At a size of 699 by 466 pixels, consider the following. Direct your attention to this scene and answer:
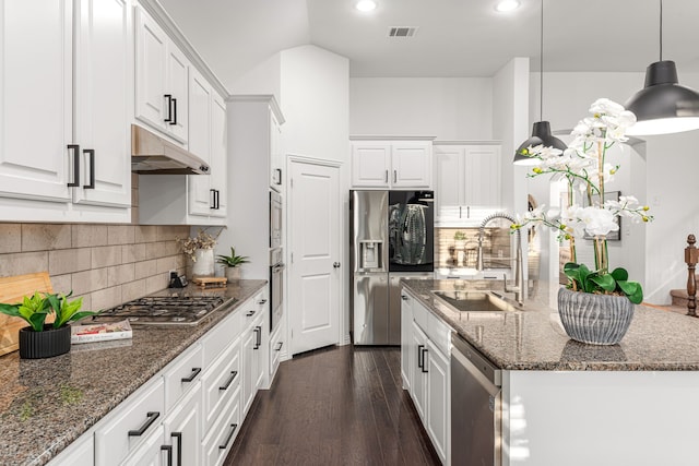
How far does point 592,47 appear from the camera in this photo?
193 inches

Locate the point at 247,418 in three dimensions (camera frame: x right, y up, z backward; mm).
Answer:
(-710, -1290, -3119)

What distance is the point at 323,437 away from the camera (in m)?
2.87

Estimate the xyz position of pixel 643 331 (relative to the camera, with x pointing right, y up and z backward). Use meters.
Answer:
(1.23, -0.41, -1.88)

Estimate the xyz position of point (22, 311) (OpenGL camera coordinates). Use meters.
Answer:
(-1.01, -0.24, -1.39)

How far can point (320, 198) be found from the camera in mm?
4977

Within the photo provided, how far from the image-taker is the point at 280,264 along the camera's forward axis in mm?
4176

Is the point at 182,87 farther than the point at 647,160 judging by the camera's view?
No

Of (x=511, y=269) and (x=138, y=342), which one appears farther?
(x=511, y=269)

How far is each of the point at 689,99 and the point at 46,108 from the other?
2392mm

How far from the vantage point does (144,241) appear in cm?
287

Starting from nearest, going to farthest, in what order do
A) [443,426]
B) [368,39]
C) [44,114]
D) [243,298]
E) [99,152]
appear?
1. [44,114]
2. [99,152]
3. [443,426]
4. [243,298]
5. [368,39]

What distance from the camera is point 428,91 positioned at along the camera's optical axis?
582 centimetres

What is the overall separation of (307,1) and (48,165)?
131 inches

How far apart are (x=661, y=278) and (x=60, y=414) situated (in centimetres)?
660

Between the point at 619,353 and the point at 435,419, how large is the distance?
1.18 metres

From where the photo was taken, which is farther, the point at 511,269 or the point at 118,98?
the point at 511,269

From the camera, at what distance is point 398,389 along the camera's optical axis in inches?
146

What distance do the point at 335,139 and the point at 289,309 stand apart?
197 centimetres

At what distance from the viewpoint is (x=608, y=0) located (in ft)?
13.0

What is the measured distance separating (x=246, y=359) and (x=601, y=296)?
2.17 m

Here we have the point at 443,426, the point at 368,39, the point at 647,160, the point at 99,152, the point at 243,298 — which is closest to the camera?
the point at 99,152

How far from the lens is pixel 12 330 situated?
5.11 feet
